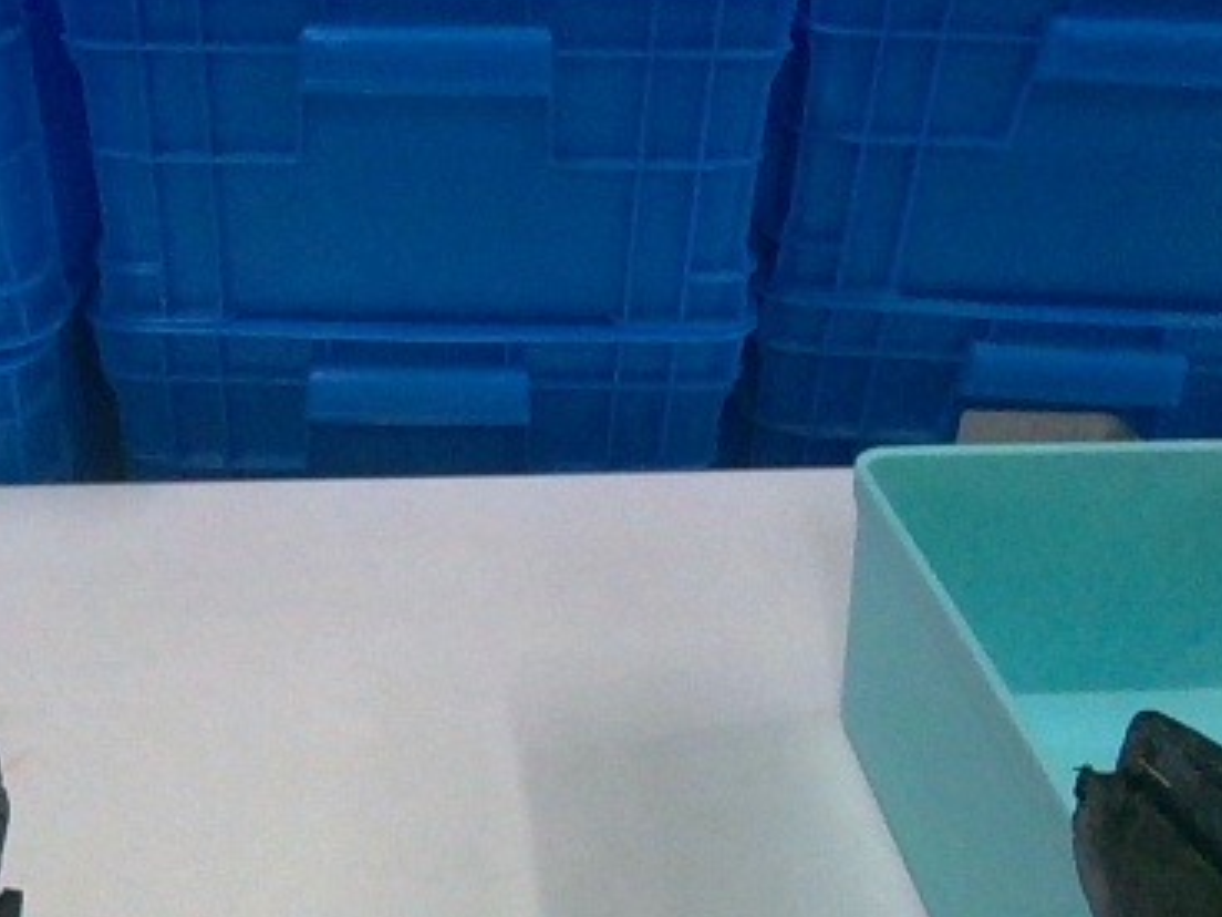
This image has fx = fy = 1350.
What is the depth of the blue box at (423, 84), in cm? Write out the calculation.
Real size ≈ 29.1 cm
Endpoints: (84, 84), (772, 84)
Size in pixels = 772 − 84 = 688 px
Distance from the camera = focal length × real size ÷ size in pixels = 1350 × 29.1 ÷ 688 = 57.1 cm
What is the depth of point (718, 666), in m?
0.495
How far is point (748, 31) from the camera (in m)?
0.559
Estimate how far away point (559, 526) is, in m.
0.575
